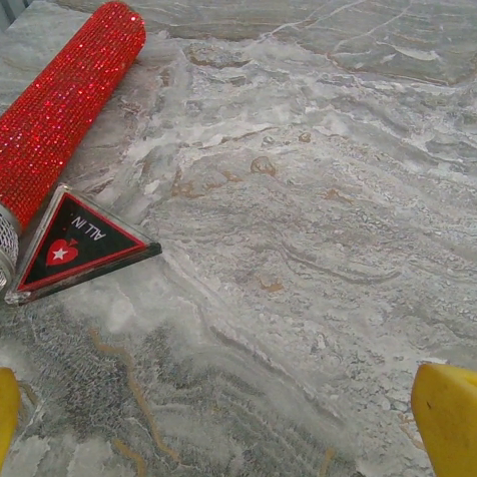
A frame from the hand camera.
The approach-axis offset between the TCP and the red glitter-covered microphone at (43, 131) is 130 mm.
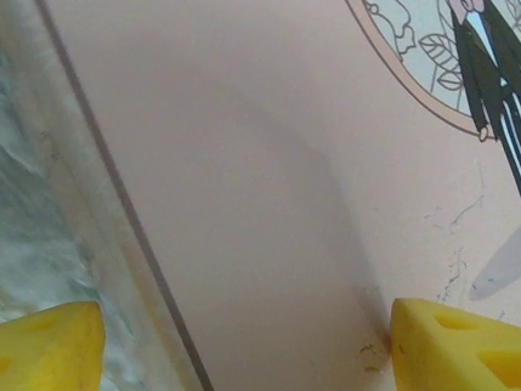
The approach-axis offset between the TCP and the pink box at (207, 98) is 10 mm.
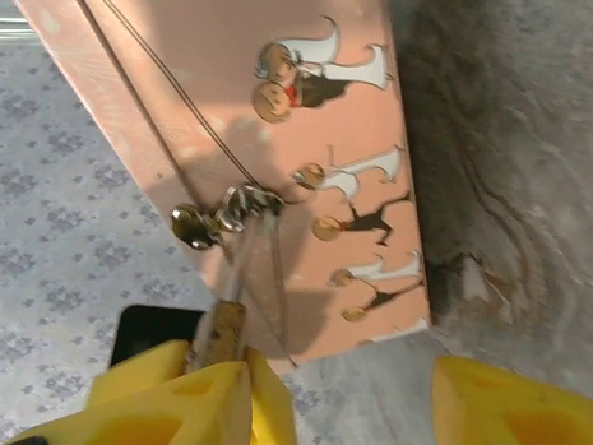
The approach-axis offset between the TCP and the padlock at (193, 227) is 79 mm.
